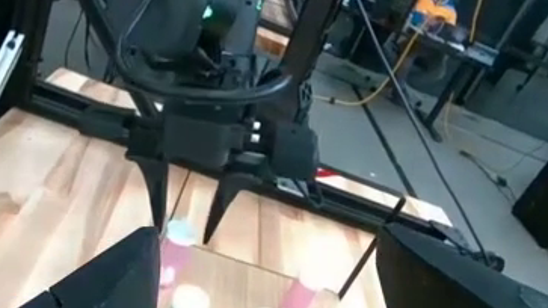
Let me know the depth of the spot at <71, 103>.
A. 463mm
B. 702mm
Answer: B.
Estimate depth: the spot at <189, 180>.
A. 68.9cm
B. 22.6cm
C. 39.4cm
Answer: A.
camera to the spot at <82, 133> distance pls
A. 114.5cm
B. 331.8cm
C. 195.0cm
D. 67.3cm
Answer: D.
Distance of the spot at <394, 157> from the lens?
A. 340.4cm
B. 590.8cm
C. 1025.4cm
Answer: A.
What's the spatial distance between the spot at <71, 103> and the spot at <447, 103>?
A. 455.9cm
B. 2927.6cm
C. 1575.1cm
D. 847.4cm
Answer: A.
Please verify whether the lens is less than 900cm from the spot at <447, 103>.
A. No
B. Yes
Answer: B.
